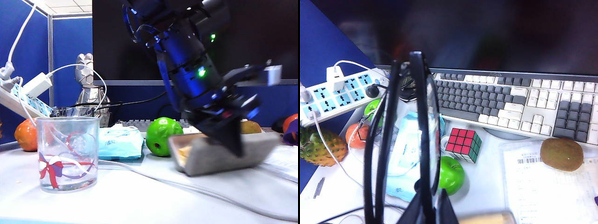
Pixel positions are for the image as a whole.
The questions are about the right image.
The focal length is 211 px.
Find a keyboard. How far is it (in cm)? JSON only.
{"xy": [519, 105], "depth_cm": 47.1}
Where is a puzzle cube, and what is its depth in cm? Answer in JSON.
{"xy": [463, 145], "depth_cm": 46.2}
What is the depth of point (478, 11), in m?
0.257
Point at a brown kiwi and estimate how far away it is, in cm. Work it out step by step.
Location: (562, 154)
Edge pixels: (562, 137), (562, 170)
Size in pixels = 170 - 137 = 33 px
Real size ≈ 5.8 cm
Distance from the camera = focal length * real size / size in pixels = 211 * 5.8 / 33 = 37.1 cm
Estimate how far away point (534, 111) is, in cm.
45.5
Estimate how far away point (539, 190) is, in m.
0.403
